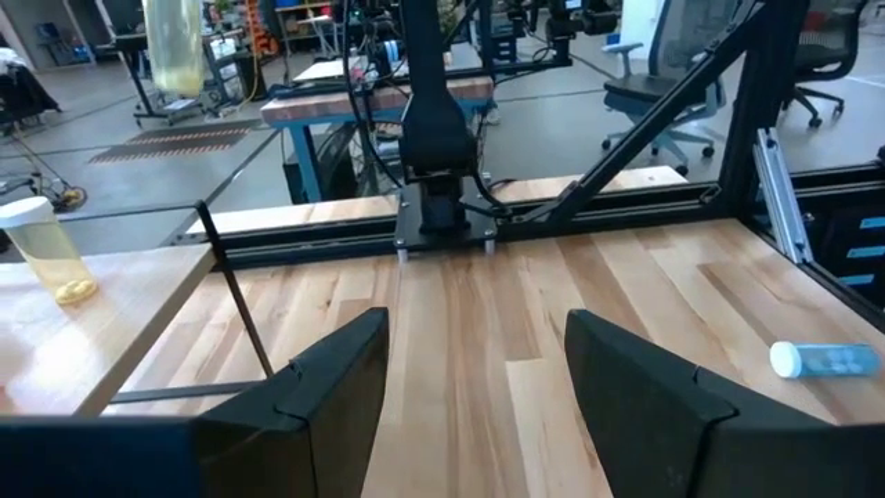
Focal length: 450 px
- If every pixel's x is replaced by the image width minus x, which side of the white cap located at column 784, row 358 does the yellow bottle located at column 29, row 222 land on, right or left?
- right
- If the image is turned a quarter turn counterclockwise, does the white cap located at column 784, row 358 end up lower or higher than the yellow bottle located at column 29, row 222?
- higher
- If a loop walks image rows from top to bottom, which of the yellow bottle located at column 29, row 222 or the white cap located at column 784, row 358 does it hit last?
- the white cap
